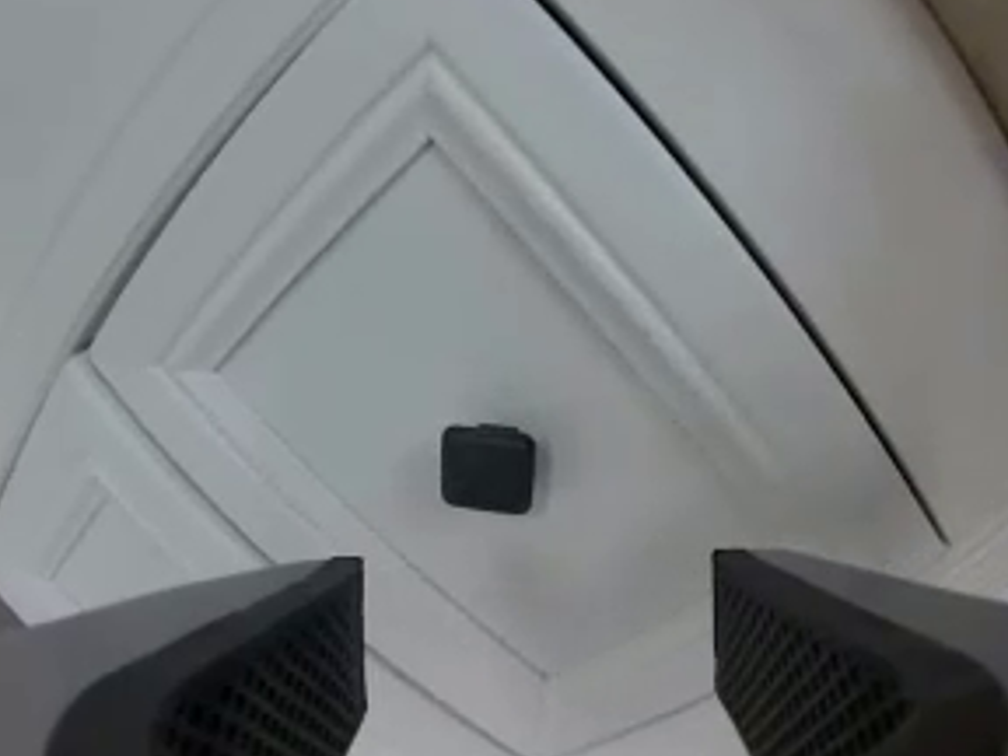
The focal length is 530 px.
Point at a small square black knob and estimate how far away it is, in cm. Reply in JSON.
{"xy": [488, 467], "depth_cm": 18.4}
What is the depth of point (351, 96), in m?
0.16
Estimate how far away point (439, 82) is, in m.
0.16
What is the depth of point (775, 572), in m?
0.07
